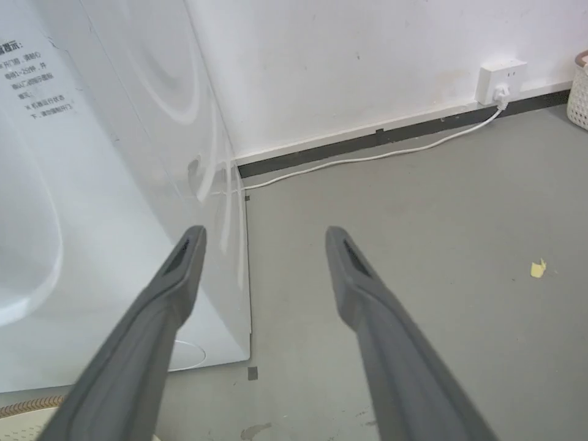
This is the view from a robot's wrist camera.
[INFO] depth of the wall socket at (x=501, y=79): 77.6 cm.
[INFO] the yellow scrap at (x=538, y=267)-the point at (x=152, y=224) closer to camera: The point at (x=152, y=224).
[INFO] the point at (x=29, y=295) camera distance: 31.6 cm.
[INFO] distance to the point at (x=489, y=383) minus distance to the point at (x=56, y=242): 16.8 cm.
[INFO] the point at (x=512, y=313) depth from viewpoint: 50.4 cm.
[INFO] the point at (x=195, y=45) depth from viewpoint: 57.4 cm.
[INFO] Euclidean the point at (x=489, y=383)–the yellow scrap at (x=538, y=267): 23.3 cm.
[INFO] the point at (x=71, y=350)–the point at (x=195, y=45) distance: 58.3 cm.
